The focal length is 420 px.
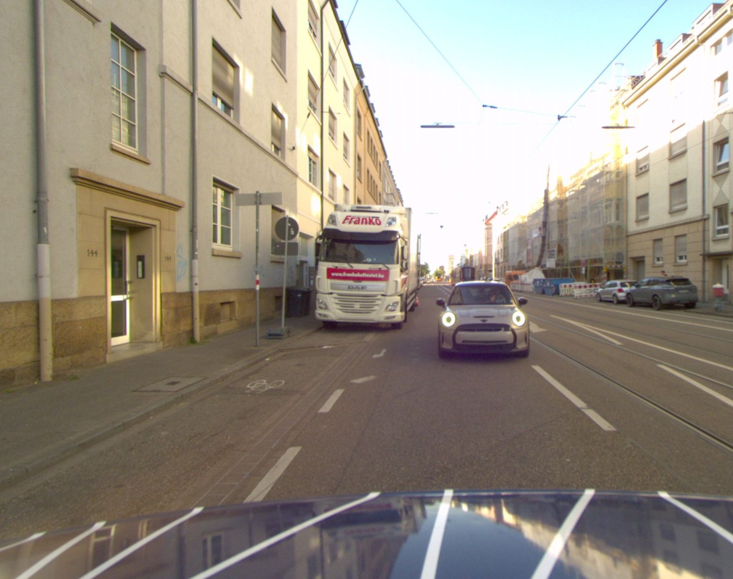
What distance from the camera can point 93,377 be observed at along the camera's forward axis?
746cm

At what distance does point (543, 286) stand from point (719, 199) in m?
19.5

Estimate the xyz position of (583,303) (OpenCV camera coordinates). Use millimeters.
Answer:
(13651, 882, 23831)

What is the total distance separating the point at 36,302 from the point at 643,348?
1056cm

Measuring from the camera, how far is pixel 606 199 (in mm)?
27627

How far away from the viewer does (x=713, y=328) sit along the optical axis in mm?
11147

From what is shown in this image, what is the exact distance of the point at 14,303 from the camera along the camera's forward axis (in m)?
6.30

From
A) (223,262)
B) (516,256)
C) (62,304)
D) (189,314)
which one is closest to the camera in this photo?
(62,304)

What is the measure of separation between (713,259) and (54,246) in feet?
82.6

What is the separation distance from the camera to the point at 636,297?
64.7ft

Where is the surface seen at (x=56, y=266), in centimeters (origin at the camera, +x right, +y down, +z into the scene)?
(-419, -34, 687)

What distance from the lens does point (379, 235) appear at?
11748 mm

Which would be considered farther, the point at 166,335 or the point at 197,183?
the point at 197,183

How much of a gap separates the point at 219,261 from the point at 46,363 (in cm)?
505

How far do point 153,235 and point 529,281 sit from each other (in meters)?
38.6

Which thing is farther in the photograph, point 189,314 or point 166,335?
point 189,314

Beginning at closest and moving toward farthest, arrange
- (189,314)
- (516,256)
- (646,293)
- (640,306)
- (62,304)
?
1. (62,304)
2. (189,314)
3. (646,293)
4. (640,306)
5. (516,256)

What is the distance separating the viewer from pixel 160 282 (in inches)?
357

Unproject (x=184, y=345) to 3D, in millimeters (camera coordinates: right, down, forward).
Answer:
(-3645, 1170, 9826)

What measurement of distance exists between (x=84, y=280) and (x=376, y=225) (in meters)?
6.62

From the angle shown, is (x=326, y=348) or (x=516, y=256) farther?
(x=516, y=256)

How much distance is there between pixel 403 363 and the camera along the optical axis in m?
8.27

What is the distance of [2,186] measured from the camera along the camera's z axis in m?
6.13
